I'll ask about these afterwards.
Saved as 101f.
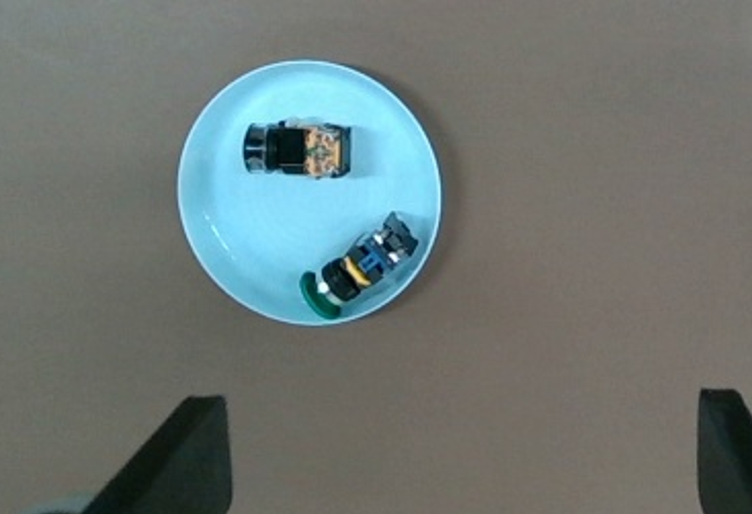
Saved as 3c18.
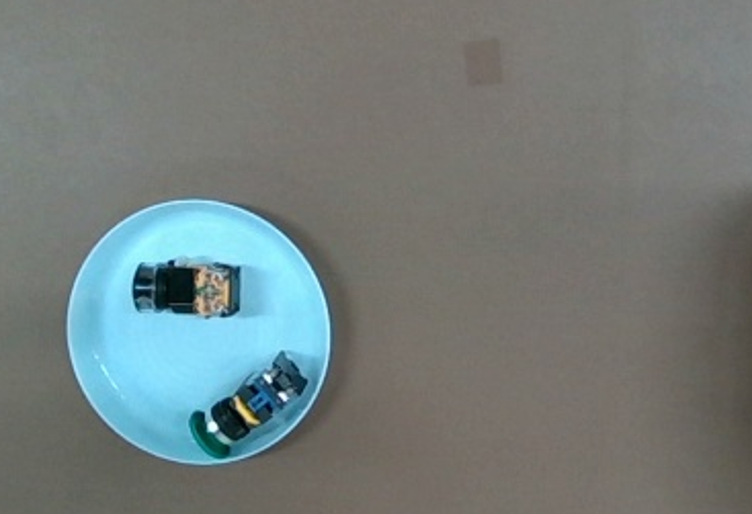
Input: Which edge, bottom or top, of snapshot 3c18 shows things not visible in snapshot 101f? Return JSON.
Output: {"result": "top"}
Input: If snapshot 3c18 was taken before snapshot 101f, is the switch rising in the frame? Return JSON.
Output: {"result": "yes"}
